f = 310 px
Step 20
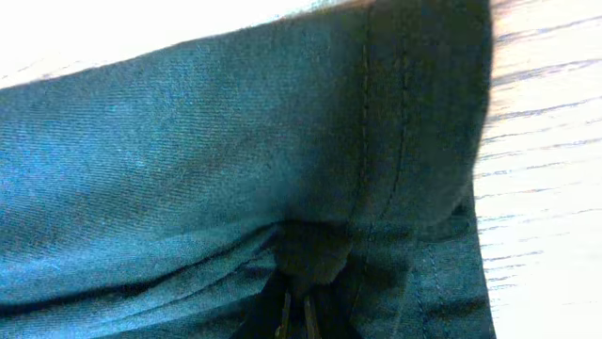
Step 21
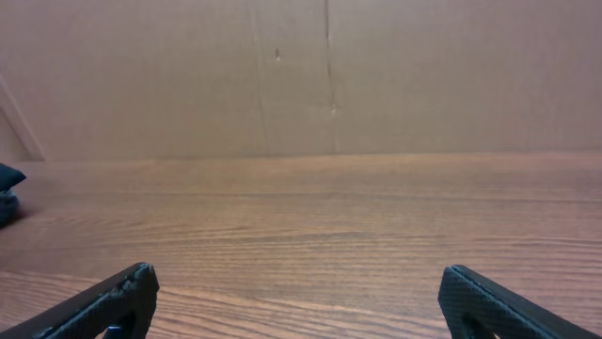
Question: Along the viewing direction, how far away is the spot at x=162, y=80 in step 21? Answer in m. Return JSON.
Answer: {"result_m": 0.67}

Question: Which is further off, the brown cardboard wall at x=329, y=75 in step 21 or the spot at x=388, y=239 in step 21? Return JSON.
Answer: {"result": "brown cardboard wall at x=329, y=75 in step 21"}

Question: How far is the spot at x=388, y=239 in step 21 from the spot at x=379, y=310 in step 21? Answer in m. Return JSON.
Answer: {"result_m": 0.11}

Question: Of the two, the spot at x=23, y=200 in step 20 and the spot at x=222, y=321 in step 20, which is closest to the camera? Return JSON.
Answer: {"result": "spot at x=23, y=200 in step 20"}

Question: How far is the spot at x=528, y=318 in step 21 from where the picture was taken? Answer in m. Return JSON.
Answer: {"result_m": 0.06}

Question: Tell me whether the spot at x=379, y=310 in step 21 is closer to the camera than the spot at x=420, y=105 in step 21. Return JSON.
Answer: {"result": true}

